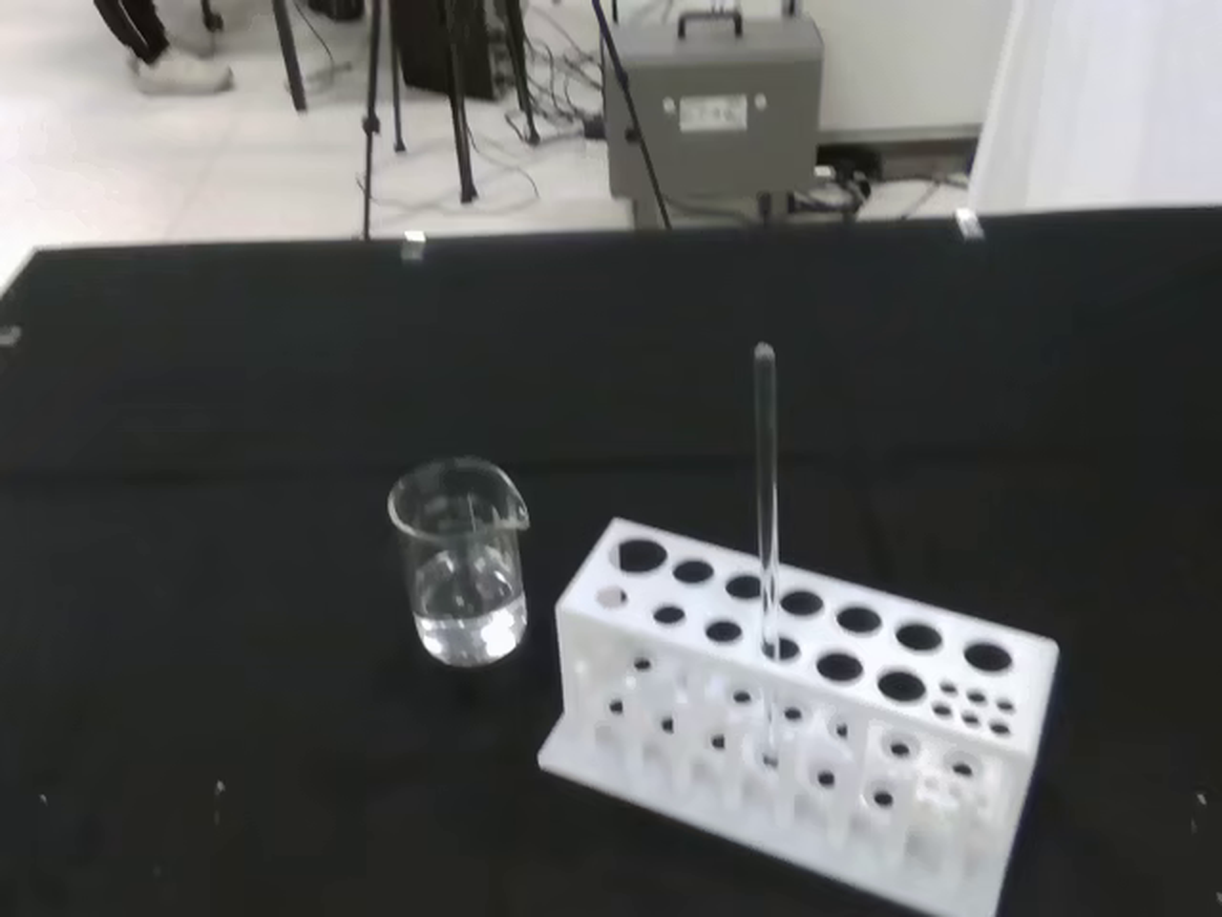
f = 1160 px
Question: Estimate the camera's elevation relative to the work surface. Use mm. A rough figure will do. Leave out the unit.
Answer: 503

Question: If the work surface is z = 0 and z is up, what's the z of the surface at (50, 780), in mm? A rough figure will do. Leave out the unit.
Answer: 0

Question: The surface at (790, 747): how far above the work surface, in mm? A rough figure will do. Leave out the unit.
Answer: 21

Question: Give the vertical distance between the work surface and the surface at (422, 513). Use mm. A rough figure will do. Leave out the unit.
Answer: 73

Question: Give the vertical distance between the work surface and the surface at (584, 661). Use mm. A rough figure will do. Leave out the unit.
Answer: 51

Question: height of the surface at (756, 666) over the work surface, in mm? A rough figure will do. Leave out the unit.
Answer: 89

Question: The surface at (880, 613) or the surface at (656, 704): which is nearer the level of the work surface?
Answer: surface at (656, 704)

